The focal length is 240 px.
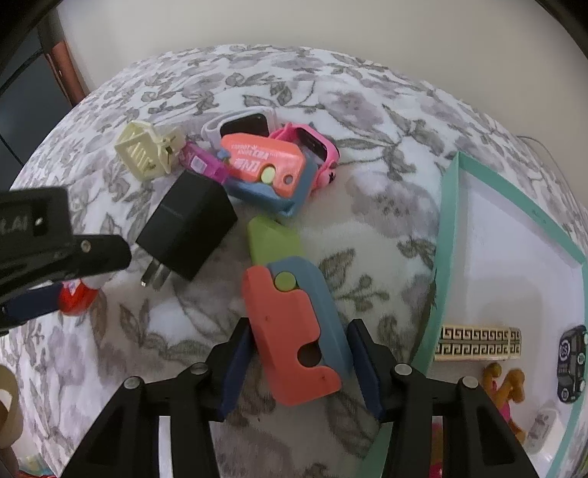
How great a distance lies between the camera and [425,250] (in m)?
0.14

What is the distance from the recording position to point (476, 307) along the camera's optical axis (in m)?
0.12

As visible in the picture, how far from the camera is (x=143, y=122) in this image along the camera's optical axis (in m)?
0.14

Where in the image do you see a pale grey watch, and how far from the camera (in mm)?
[240,124], 161 mm

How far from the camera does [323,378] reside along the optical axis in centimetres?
9.2

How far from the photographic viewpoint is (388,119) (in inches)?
8.16

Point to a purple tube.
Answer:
[204, 165]

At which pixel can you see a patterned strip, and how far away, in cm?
[478,343], 9.4 cm

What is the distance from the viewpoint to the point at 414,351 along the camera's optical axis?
0.11 meters

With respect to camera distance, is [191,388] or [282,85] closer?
[191,388]

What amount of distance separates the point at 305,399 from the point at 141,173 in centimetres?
20.6

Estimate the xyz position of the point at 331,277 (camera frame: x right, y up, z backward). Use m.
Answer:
(0.022, -0.022, -0.134)

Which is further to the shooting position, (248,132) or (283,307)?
(248,132)

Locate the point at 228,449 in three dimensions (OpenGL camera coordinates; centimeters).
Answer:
(-3.7, -11.3, -8.6)

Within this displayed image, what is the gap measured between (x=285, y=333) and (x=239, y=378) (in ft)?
0.10

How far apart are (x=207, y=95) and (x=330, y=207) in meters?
0.22

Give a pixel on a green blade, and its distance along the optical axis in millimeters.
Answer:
[270,241], 128 millimeters

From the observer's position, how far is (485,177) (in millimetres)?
149

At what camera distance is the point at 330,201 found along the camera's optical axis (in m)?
0.16

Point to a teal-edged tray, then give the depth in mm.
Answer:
(447, 230), 125 mm

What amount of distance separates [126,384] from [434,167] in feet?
0.82

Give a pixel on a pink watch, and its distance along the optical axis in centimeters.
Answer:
(313, 149), 17.4 centimeters

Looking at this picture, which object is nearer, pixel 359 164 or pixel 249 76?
pixel 359 164
